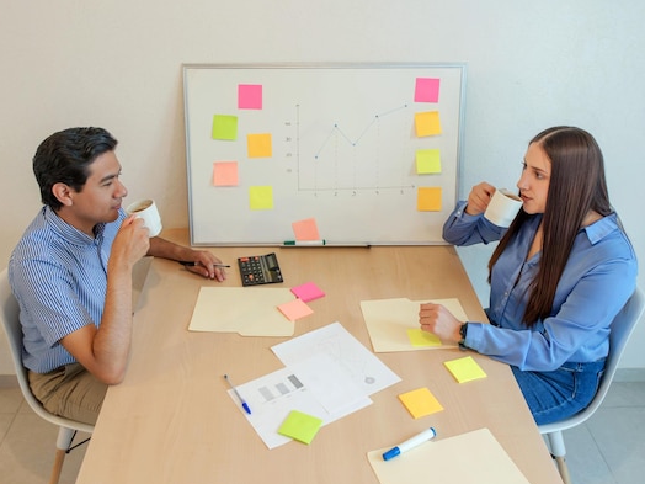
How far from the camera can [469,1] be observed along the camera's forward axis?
75.7 inches

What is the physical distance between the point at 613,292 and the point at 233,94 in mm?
1299

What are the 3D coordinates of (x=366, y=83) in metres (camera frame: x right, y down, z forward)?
(0.15, -0.53, 2.00)

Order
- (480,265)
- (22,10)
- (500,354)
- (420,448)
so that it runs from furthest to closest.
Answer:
1. (480,265)
2. (22,10)
3. (500,354)
4. (420,448)

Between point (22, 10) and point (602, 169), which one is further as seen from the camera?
point (22, 10)

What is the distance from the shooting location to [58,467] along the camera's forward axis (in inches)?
69.2

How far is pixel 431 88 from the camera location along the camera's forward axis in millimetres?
2005

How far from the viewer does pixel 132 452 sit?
1.24m

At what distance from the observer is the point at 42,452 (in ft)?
7.32

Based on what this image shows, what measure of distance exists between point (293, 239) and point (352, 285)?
14.2 inches

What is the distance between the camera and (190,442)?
1264 millimetres

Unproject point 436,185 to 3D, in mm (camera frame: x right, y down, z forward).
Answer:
(398, -198, 2089)

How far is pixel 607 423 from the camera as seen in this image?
7.82 ft

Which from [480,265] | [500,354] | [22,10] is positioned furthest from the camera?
[480,265]

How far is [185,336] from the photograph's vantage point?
1.59 meters

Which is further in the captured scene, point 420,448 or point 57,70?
point 57,70

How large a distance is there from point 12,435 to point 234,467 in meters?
1.52

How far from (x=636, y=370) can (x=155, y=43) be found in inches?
91.7

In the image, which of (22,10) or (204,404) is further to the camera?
(22,10)

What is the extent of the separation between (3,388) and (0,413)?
0.16 m

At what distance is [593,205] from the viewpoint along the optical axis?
162 centimetres

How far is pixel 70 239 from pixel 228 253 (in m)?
0.56

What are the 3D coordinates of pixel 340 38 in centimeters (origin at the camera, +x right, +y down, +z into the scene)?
(6, -67, 196)
